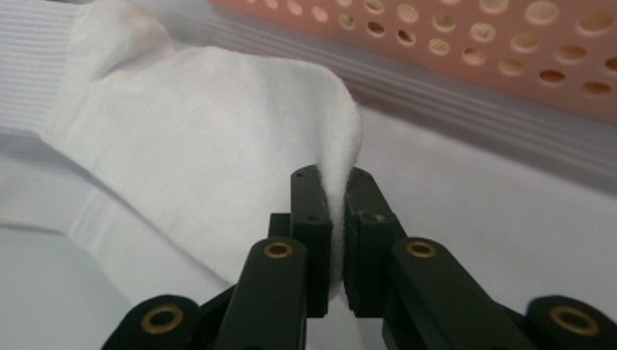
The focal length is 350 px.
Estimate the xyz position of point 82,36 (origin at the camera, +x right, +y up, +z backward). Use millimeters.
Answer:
(-113, 69, -170)

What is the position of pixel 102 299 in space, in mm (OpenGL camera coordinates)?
(-105, -63, -173)

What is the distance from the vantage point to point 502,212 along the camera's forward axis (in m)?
0.150

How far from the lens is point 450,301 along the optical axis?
0.190ft

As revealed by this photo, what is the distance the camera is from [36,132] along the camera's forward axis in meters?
0.179

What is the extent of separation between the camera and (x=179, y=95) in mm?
165

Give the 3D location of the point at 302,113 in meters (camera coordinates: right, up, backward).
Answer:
(-0.002, 0.021, -0.120)

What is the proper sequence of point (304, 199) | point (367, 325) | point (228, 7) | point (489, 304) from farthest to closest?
point (228, 7)
point (367, 325)
point (304, 199)
point (489, 304)

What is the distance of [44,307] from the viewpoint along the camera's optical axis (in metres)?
0.178

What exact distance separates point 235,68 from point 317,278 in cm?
10.6

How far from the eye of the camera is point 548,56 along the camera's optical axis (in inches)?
5.17

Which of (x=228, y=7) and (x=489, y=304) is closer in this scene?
(x=489, y=304)

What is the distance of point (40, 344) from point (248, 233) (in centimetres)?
13.6

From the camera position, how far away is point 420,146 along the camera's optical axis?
166 millimetres

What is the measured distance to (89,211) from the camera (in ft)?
0.621

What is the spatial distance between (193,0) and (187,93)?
0.338 ft

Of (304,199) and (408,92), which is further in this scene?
(408,92)

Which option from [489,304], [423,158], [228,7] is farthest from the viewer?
[228,7]

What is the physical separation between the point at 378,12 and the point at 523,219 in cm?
10.7

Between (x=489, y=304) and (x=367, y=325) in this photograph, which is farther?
(x=367, y=325)

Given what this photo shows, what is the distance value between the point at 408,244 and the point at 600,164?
0.128 m

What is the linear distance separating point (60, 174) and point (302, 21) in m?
0.167

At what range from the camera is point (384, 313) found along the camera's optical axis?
0.077 meters
